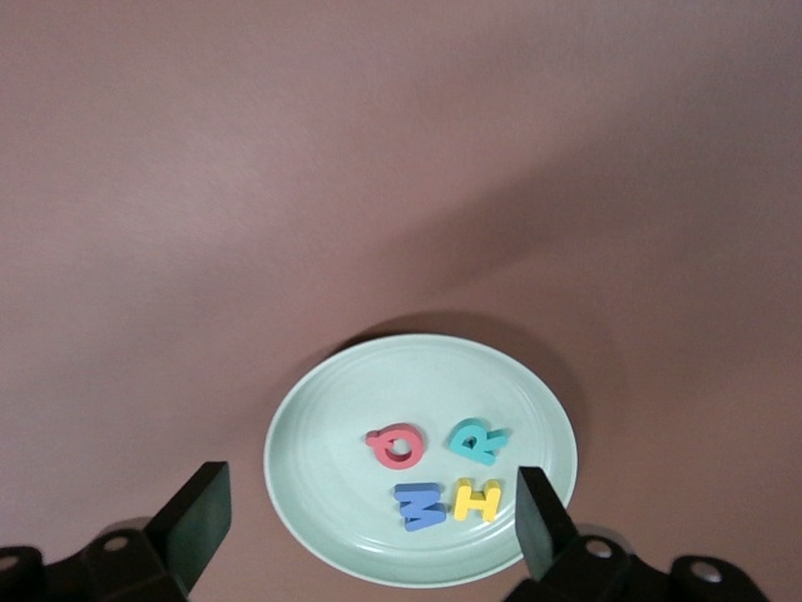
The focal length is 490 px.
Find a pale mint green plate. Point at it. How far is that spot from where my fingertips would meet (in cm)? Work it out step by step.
Where the fingertips would meet: at (374, 490), depth ≈ 16.4 cm
Pale mint green plate: at (427, 381), depth ≈ 30.9 cm
Ahead = object depth − fingertip depth = 30.9 − 16.4 = 14.5 cm
Right of the fingertips ≈ 2.5 cm
Down from the fingertips ≈ -1.4 cm
Straight-line distance = √(ahead² + right² + down²) = √(14.5² + 2.5² + (-1.4)²) = 14.8 cm
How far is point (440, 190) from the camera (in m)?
0.272
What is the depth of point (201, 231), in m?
0.283
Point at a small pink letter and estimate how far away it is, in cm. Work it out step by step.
Pixel: (380, 439)
Edge pixels: (375, 454), (421, 439)
Size in pixels = √((421 − 375)² + (454 − 439)²) = 48 px
Real size ≈ 3.3 cm
Distance from the camera = focal length × real size ÷ size in pixels = 490 × 3.3 ÷ 48 = 33.7 cm
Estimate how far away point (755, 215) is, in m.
0.274
